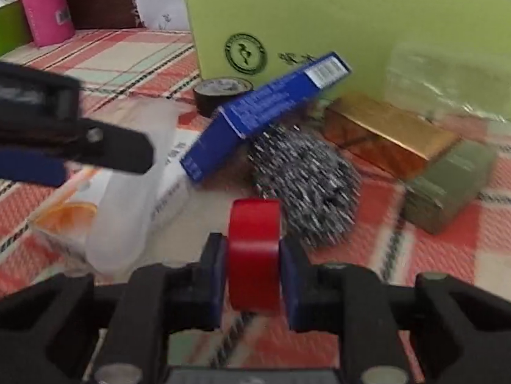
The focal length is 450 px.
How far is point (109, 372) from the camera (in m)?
0.057
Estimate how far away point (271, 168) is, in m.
0.215
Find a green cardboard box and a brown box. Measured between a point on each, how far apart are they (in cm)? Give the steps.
Green cardboard box: pixel (430, 21), depth ≈ 26.6 cm
Brown box: pixel (383, 134), depth ≈ 25.0 cm
Offset in the image plane ≈ 8.2 cm
Depth offset = 26.6 − 25.0 = 1.6 cm
Straight-line distance = √(offset in the image plane² + depth offset²) = √(8.2² + 1.6²) = 8.4 cm
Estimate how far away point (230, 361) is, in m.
0.164
